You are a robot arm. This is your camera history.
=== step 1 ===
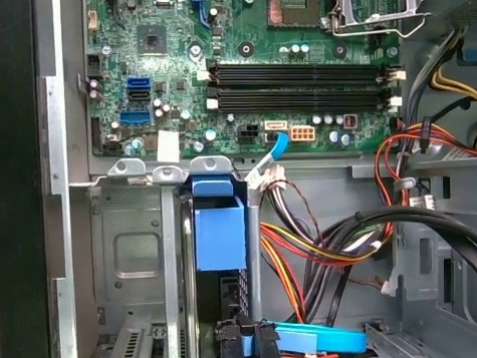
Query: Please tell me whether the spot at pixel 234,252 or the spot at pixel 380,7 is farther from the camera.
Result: spot at pixel 380,7
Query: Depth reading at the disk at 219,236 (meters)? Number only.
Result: 0.165
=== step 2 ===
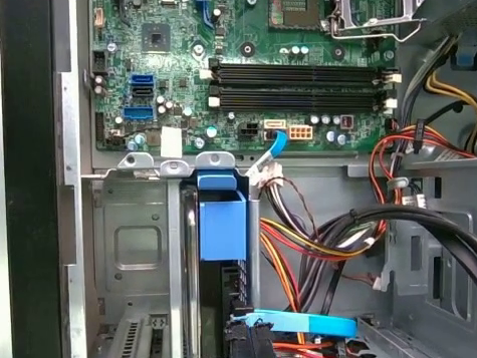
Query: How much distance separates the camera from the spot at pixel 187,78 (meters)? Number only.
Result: 0.308
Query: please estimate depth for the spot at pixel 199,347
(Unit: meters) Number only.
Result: 0.177
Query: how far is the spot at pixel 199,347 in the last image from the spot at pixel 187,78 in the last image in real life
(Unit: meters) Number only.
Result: 0.204
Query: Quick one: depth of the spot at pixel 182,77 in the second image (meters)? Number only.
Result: 0.308
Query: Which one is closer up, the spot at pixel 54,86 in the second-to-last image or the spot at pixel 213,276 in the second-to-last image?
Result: spot at pixel 54,86 in the second-to-last image
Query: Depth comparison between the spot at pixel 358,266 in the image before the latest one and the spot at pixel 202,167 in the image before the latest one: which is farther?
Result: spot at pixel 358,266 in the image before the latest one
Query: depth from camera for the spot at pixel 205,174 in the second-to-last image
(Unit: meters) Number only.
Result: 0.165
